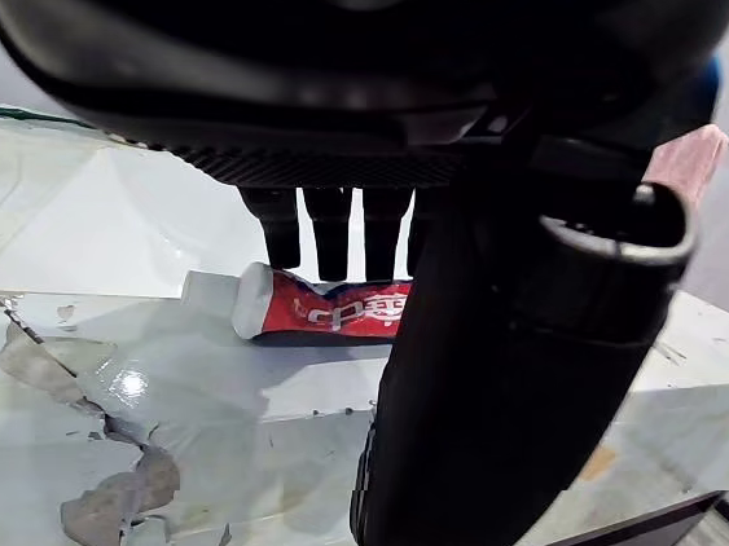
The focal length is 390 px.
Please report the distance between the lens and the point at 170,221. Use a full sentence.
From the viewpoint of this photo, the point at 170,221 is 43.6 centimetres away.
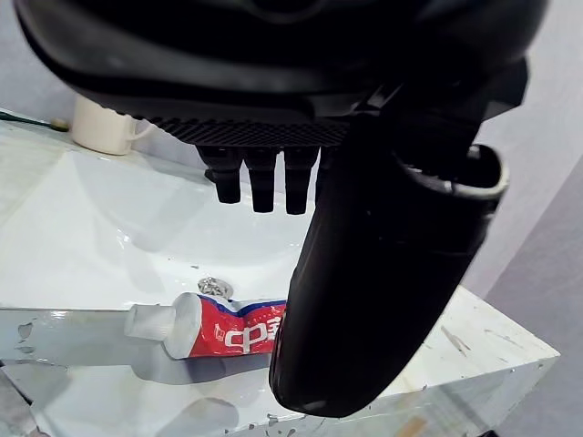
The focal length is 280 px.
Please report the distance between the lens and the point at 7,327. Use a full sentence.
From the viewpoint of this photo, the point at 7,327 is 12.7 centimetres away.
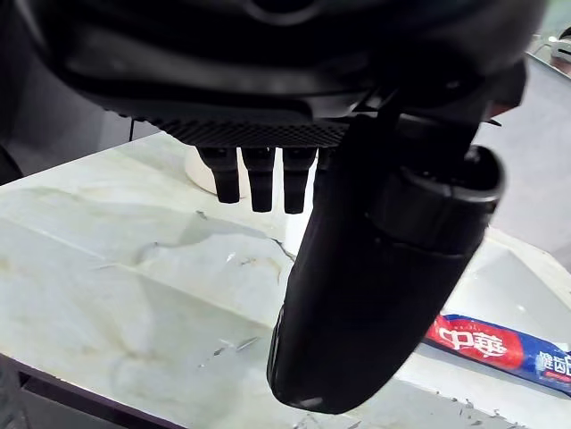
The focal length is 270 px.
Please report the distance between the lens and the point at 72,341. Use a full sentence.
From the viewpoint of this photo, the point at 72,341 is 17.2 centimetres away.
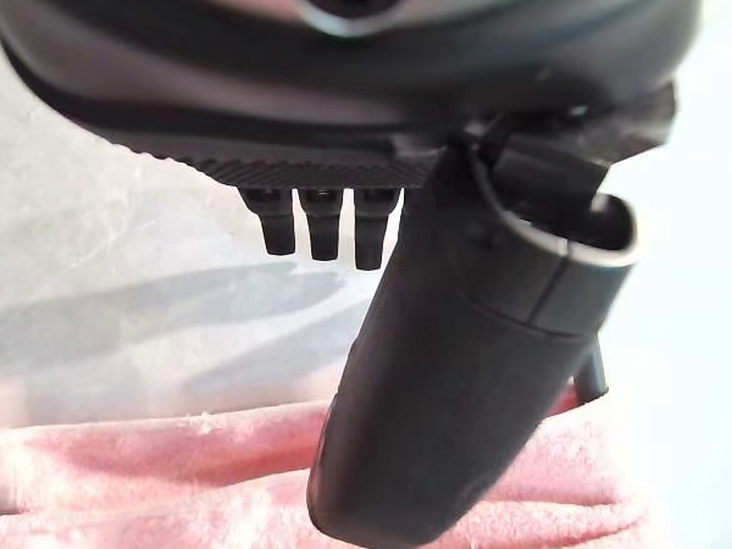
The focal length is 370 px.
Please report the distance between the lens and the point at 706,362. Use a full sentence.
From the viewpoint of this photo, the point at 706,362 is 26.4 centimetres away.
